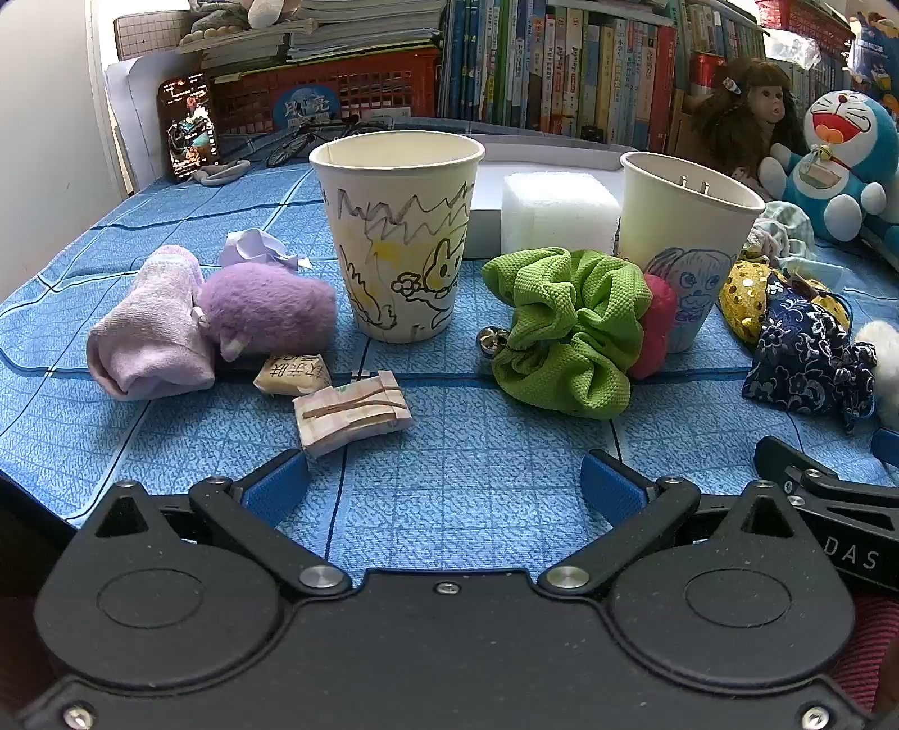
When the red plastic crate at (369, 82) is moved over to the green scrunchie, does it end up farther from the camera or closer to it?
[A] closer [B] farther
A
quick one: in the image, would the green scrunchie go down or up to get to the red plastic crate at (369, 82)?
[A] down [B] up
B
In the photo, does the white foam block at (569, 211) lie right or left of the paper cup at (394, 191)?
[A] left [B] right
B
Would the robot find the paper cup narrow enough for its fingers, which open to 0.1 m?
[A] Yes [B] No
A
